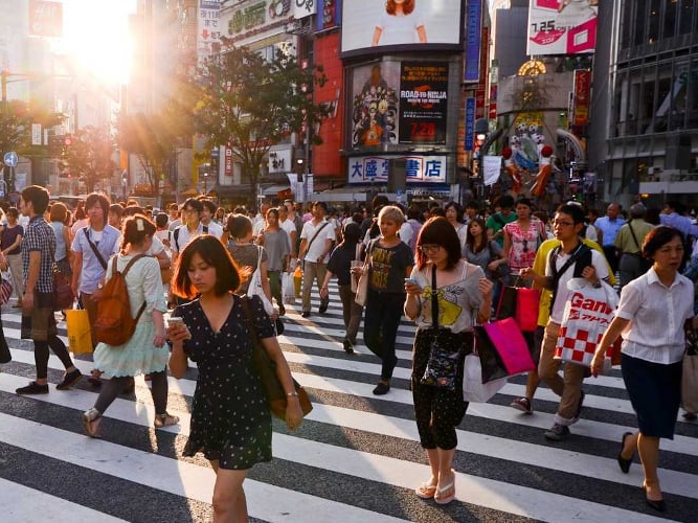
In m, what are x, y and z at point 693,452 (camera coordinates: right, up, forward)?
(2.61, -1.45, 5.53)

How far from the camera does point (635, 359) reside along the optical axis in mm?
4436

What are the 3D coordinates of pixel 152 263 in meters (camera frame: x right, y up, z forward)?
(-1.52, -0.01, 5.46)

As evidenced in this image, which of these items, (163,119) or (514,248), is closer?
(514,248)

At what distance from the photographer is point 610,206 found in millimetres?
12839

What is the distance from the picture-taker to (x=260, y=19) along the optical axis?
54348 mm

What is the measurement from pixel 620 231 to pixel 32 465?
920 cm

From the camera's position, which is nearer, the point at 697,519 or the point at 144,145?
the point at 697,519

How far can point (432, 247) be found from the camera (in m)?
4.45

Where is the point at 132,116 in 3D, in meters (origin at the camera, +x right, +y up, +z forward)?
(-16.93, 11.33, 55.00)

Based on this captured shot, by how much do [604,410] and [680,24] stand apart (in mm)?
32129

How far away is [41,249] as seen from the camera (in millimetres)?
6537

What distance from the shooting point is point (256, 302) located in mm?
3303

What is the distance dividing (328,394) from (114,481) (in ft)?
8.89

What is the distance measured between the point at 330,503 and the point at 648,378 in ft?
6.82

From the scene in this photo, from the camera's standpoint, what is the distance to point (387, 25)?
4502 cm

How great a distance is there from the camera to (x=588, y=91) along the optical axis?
177 ft

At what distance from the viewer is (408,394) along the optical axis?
23.1 feet

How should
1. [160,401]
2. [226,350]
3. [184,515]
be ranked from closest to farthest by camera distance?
[226,350], [184,515], [160,401]

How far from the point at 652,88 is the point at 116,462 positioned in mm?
36024

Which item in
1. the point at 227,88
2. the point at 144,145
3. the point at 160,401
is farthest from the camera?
the point at 144,145

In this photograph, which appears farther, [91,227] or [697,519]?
[91,227]

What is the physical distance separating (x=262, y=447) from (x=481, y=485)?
81.5 inches
